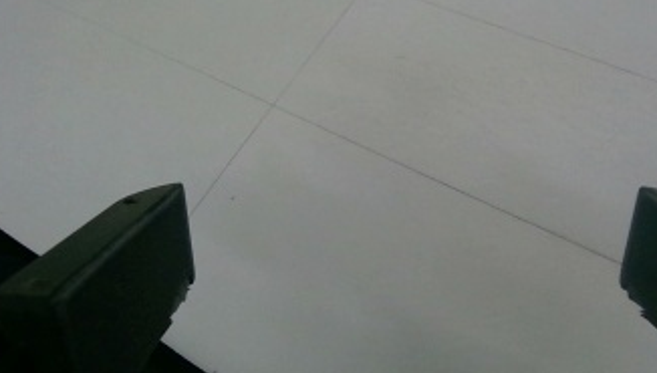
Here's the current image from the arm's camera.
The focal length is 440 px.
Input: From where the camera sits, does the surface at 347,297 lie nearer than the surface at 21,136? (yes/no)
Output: Yes
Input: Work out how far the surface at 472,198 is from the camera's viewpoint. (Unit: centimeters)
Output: About 18.0 centimetres
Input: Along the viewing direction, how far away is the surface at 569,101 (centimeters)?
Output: About 19.2 centimetres
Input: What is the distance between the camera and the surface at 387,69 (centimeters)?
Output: About 21.4 centimetres
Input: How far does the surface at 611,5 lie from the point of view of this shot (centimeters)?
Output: About 21.1 centimetres
